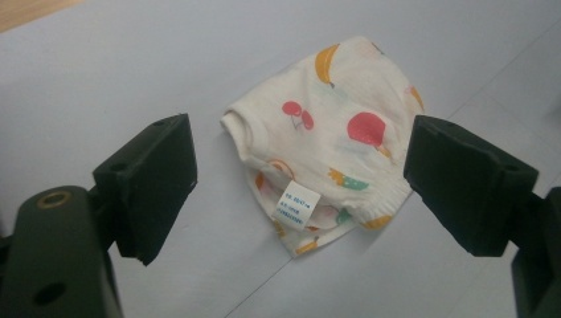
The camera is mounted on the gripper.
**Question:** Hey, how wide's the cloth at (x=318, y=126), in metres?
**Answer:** 0.147 m

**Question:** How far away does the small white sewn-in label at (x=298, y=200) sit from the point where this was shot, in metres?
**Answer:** 0.169 m

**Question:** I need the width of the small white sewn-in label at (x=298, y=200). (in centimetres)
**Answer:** 2.0 cm

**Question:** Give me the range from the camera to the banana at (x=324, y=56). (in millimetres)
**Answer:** 238 mm

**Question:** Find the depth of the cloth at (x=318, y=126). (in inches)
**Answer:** 8.8 in

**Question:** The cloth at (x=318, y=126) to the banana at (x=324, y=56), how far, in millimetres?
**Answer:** 63 mm

